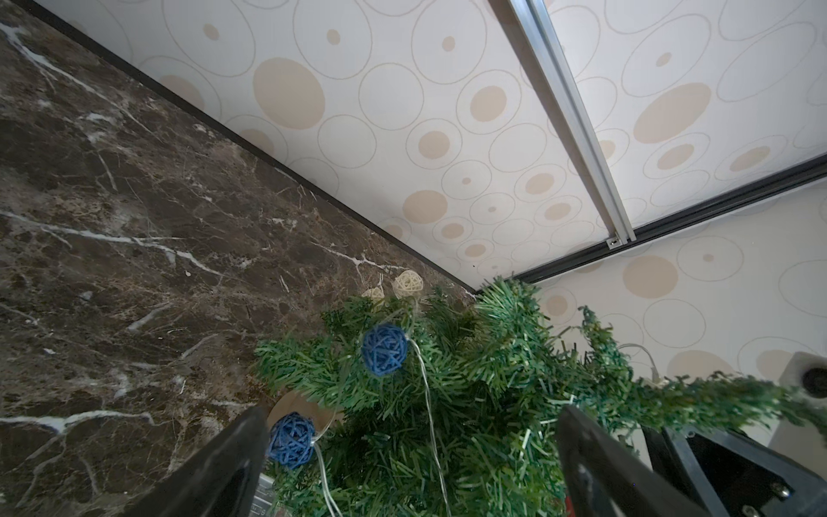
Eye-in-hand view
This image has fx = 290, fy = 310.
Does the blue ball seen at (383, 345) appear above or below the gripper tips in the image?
above
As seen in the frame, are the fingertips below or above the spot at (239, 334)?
below
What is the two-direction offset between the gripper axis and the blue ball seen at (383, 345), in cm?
left: 1.6 centimetres, down: 3.2 centimetres
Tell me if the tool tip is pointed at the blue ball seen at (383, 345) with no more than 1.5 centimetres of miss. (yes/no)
no
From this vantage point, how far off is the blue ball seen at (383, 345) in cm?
approx. 17.0 centimetres
